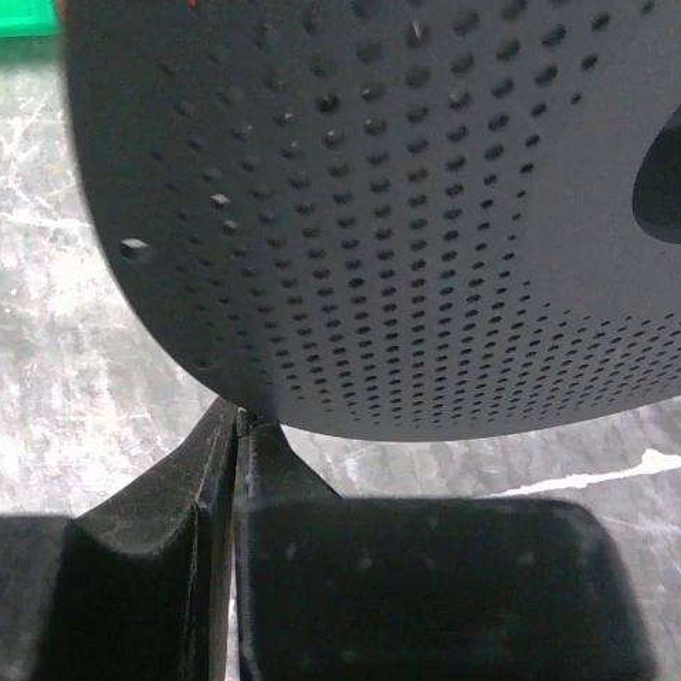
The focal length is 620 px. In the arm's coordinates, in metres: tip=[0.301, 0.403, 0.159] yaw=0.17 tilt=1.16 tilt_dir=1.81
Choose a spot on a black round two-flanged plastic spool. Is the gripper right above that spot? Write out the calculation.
Black round two-flanged plastic spool: pixel (474, 216)
Spot straight below the gripper: (242, 414)
Error right in the image ≈ 0.045 m
Error up in the image ≈ 0.012 m
Image right, in the arm's axes = (cos(yaw), sin(yaw)) = (cos(0.17), sin(0.17)) = (0.986, 0.169)
Image up, in the arm's axes = (-sin(yaw), cos(yaw)) = (-0.169, 0.986)
Move = error right × image right + error up × image up = 0.045 × (0.986, 0.169) + 0.012 × (-0.169, 0.986) = (0.042, 0.019) m
New position = tip + move = (0.301, 0.403) + (0.042, 0.019) = (0.343, 0.422) m
Distance to move = √(0.042² + 0.019²) = 0.046 m
Lined up (within 0.02 m)? 0.046 ≥ 0.02, so no
